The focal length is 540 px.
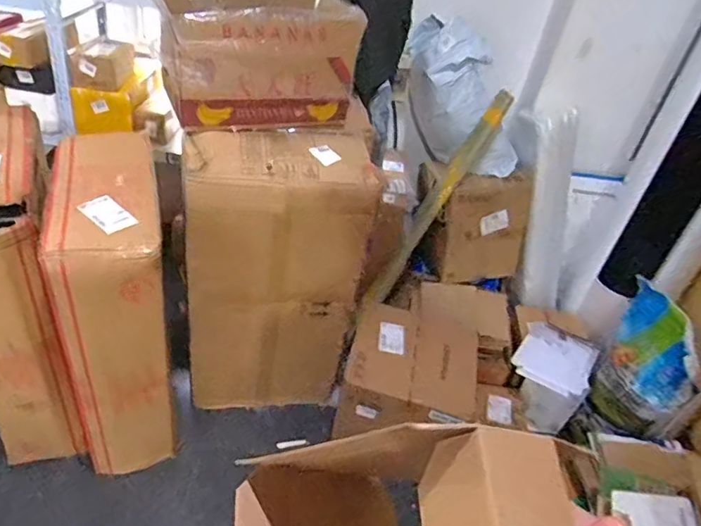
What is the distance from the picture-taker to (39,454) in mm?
1302

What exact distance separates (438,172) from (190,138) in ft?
2.45

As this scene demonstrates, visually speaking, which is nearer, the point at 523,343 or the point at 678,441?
the point at 678,441

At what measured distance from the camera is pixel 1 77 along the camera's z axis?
1588mm

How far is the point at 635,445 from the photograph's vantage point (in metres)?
1.31

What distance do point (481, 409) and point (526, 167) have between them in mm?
652

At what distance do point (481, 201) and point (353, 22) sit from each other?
0.59 meters

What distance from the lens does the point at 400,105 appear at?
170.2 cm

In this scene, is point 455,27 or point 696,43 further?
point 455,27

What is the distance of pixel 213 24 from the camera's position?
3.745 ft

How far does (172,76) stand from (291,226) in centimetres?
43.3

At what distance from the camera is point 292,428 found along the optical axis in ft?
5.22

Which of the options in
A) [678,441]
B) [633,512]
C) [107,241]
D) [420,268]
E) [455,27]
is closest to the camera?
[107,241]

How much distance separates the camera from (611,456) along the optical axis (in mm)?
1302

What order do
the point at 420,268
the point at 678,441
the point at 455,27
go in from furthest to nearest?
the point at 420,268, the point at 455,27, the point at 678,441

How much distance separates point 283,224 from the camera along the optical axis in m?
1.22

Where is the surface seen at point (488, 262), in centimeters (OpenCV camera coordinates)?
(39.0, -0.1, 159.3)

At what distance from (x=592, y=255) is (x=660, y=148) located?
289 millimetres

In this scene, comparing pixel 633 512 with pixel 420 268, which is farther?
pixel 420 268

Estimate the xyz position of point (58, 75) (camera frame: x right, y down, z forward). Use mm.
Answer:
(-897, -573, 1602)

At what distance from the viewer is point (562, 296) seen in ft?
5.01

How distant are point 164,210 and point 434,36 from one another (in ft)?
3.14

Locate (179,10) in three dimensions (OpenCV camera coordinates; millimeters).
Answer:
(-408, -600, 1273)
